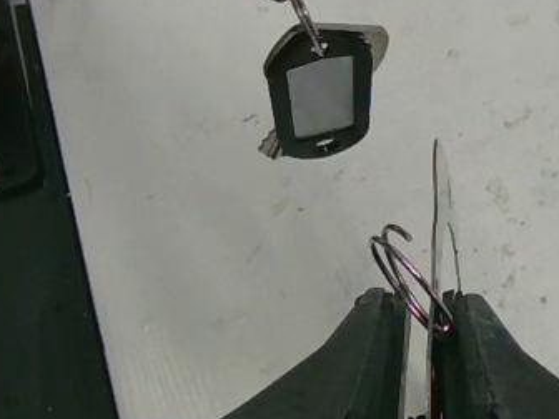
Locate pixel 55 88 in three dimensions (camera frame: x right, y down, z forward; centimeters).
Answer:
(-13.1, -7.3, 47.4)

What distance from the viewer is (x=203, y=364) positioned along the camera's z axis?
0.38 m

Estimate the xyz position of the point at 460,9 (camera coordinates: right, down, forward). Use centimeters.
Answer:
(11.5, -12.9, 45.3)

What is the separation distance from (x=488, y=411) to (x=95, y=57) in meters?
0.44

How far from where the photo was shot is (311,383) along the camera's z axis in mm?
94

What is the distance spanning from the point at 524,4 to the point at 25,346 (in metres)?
0.35

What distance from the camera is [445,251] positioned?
15.17 inches

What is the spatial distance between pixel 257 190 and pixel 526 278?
15.8cm

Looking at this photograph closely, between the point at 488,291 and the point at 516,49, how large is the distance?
0.16 metres

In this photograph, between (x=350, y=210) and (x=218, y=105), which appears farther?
(x=218, y=105)

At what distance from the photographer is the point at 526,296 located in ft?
1.20

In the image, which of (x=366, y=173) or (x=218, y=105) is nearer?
(x=366, y=173)

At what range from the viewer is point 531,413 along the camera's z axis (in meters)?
0.08

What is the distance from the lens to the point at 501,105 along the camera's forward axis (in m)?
0.42

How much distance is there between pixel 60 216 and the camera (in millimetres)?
432

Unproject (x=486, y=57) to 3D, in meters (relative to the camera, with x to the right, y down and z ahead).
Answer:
(0.128, -0.095, 0.434)

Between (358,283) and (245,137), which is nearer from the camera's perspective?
(358,283)

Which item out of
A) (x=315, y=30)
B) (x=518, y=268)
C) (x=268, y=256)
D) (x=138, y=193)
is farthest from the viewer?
(x=138, y=193)

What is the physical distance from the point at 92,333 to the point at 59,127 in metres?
0.13

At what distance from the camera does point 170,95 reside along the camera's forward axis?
1.503 ft

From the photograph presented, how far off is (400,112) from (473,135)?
4.6cm

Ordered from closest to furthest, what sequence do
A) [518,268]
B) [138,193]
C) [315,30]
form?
[315,30], [518,268], [138,193]

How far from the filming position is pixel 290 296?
0.39 metres
